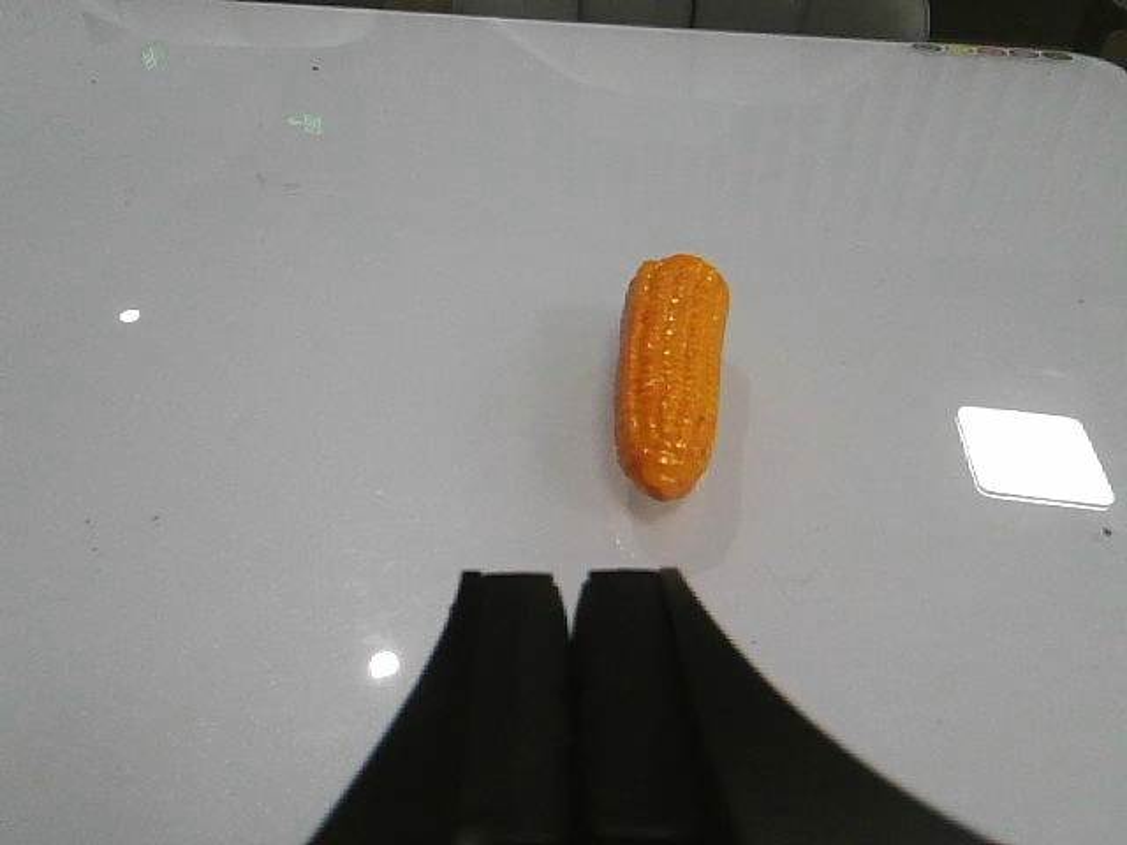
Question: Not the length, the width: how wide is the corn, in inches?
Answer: Roughly 1.6 in.

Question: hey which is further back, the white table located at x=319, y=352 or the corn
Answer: The white table.

